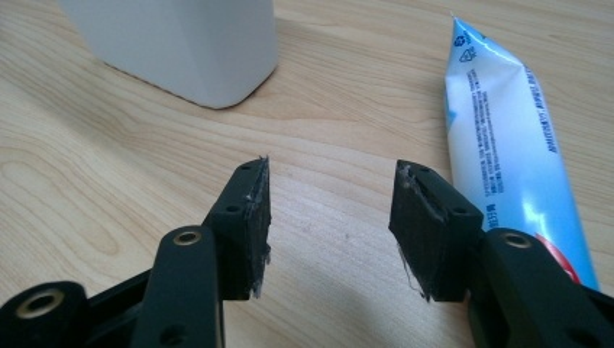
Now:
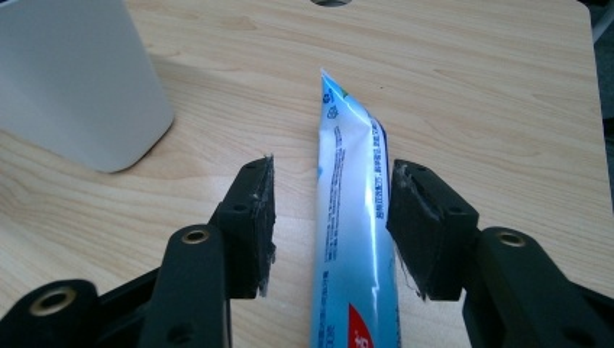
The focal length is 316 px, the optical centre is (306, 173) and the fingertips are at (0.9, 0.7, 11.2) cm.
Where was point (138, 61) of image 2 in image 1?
out of view
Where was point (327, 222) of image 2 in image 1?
[480, 159]
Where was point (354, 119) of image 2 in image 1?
[497, 60]
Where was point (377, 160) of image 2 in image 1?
[536, 97]
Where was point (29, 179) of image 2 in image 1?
[134, 110]
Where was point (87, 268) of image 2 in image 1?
[201, 196]
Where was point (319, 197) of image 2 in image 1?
[454, 141]
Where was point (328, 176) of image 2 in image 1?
[466, 117]
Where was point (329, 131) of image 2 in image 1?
[460, 75]
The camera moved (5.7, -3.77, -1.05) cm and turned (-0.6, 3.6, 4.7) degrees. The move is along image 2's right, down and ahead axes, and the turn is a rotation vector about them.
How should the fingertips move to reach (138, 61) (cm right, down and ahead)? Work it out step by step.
Same point in image 1: out of view, so can't triangulate
Estimated depth ≈ 18.5 cm
Right of the camera = (x − centre x) × depth ÷ focal length = (138 − 306) × 18.5 ÷ 316 = -9.8 cm
Down from the camera = (y − centre y) × depth ÷ focal length = (61 − 173) × 18.5 ÷ 316 = -6.6 cm
Offset = (right, down, depth) − fingertips = (-9.8, -6.6, 18.5) − (0.9, 0.7, 11.2) = (-10.7, -7.3, 7.3) cm
Between the fingers? no
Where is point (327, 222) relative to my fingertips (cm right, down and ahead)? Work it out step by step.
Same point in image 1: (480, 159)
Lens distortion: small
Without the rotation = (480, 159) rotated by (0.6, -3.6, -4.7) degrees = (453, 143)
Shift in x = 453 − 327 = 126 px
Pixels from centre = 453 − 306 = 147 px
Depth = (focal length × move right − pixels from centre × move ahead) ÷ shift = (316 × 5.7 − 147 × (-1.05)) ÷ 126 = (1801.2 − (-154.35)) ÷ 126 = 1955.55 ÷ 126 = 15.5 cm
Right of the camera = (x − centre x) × depth ÷ focal length = (327 − 306) × 15.5 ÷ 316 = 1.0 cm
Down from the camera = (y − centre y) × depth ÷ focal length = (222 − 173) × 15.5 ÷ 316 = 2.4 cm
Offset = (right, down, depth) − fingertips = (1.0, 2.4, 15.5) − (0.9, 0.7, 11.2) = (0.1, 1.7, 4.3) cm
Between the fingers? no
